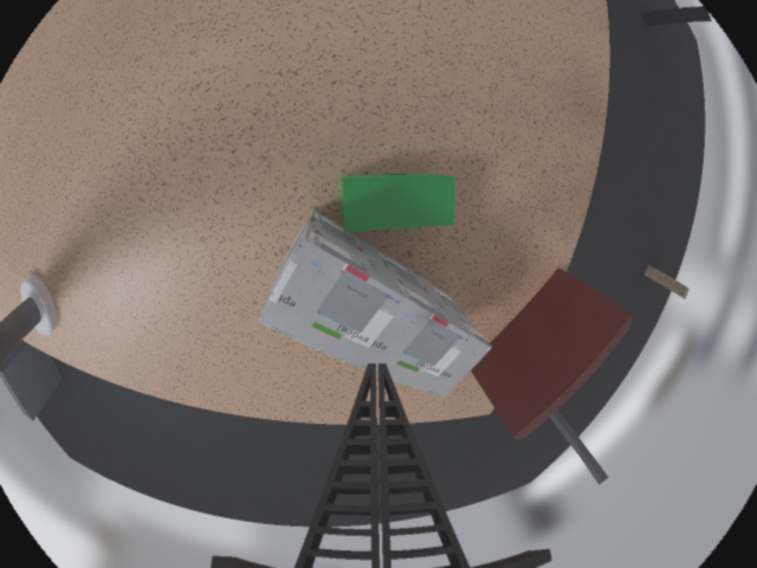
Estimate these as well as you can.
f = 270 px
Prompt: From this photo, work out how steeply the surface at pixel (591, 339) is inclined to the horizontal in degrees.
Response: roughly 90 deg

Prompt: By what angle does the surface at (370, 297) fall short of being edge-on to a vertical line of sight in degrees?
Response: roughly 90 deg

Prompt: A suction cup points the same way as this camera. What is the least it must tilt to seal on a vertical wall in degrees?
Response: roughly 63 deg

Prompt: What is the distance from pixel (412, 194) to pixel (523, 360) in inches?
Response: roughly 8.4 inches

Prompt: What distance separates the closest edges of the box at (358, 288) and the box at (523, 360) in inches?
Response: roughly 3.8 inches

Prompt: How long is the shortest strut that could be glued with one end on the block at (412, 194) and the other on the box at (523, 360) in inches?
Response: roughly 6.8 inches

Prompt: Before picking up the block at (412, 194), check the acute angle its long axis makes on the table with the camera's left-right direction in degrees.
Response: roughly 2 deg

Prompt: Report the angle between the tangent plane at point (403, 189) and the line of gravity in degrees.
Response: roughly 90 deg

